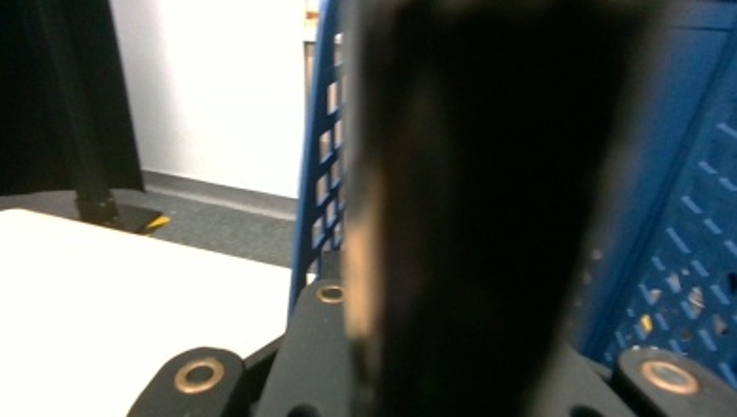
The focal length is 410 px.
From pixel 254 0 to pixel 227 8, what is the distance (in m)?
0.102

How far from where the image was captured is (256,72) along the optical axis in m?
1.407

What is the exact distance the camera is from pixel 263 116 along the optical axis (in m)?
1.481

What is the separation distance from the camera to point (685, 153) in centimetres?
20.7

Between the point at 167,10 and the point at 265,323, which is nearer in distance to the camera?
the point at 265,323

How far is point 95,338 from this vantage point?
1.097ft

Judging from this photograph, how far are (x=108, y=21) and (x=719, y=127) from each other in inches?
58.53

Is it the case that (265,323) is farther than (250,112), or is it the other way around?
(250,112)

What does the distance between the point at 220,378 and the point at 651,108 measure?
23.0cm

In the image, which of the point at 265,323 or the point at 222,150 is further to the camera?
the point at 222,150

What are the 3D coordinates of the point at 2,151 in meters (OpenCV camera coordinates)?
(-1.210, -0.187, 1.302)

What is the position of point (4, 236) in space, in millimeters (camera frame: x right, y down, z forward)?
(-413, 32, 449)

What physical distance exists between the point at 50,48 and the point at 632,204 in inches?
59.31

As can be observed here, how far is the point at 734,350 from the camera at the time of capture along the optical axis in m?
0.158

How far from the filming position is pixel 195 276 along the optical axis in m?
0.410

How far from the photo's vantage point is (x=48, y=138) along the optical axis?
1.385 metres

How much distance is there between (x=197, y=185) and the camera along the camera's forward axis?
169.7 centimetres

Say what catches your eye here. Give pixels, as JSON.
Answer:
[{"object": "dark magazine", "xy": [465, 202]}]
